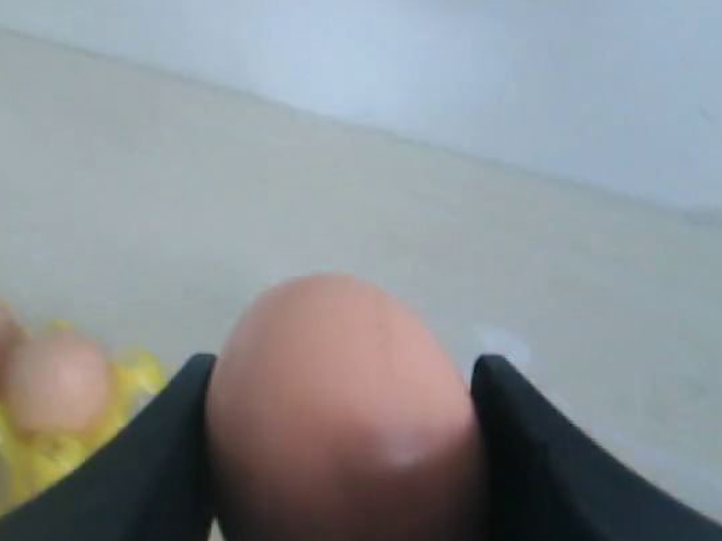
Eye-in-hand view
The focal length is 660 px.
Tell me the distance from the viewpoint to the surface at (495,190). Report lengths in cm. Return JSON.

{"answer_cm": 45.2}

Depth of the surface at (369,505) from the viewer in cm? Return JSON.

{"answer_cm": 8.7}

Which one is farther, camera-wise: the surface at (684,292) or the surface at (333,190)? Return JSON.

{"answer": "surface at (333,190)"}

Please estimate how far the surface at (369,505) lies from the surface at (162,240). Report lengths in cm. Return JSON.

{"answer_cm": 38.6}

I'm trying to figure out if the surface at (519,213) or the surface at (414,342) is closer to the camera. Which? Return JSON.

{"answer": "surface at (414,342)"}

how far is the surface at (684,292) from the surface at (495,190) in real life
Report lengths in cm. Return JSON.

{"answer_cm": 13.5}

